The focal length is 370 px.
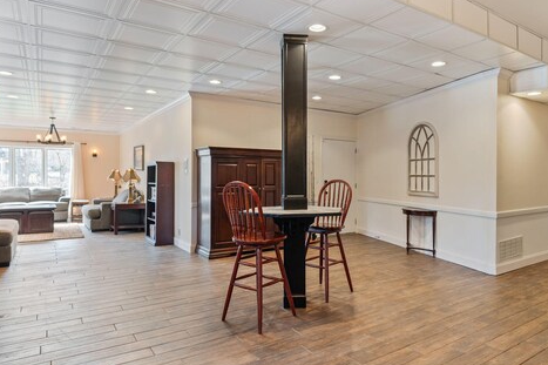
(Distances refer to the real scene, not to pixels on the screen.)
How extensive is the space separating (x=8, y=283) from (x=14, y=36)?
9.12 feet

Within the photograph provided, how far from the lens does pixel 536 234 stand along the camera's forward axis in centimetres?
504

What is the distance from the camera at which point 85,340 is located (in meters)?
3.03

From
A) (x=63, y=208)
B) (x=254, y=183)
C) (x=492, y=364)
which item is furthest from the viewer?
(x=63, y=208)

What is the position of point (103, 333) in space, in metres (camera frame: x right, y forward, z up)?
(-1.36, 3.15, -1.23)

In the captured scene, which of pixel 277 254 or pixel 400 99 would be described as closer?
pixel 277 254

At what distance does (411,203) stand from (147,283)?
4205 mm

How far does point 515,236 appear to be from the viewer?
4.74 meters

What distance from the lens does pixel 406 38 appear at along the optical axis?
11.7 feet

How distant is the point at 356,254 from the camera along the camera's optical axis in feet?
18.8

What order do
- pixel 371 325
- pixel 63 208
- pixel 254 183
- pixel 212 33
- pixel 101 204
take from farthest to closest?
1. pixel 63 208
2. pixel 101 204
3. pixel 254 183
4. pixel 212 33
5. pixel 371 325

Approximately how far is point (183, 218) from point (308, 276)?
9.55 feet

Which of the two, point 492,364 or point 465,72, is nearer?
point 492,364

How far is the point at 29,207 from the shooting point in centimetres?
855

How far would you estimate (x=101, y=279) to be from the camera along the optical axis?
15.6 ft

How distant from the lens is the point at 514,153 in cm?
471

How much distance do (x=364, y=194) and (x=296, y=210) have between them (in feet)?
14.3

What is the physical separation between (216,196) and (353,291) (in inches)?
107

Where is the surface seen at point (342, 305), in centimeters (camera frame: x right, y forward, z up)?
(67, 354, -120)

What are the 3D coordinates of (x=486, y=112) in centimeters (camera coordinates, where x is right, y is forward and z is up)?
(285, 465, 94)

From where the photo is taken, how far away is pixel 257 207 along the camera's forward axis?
303 cm

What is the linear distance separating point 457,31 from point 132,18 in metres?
3.01
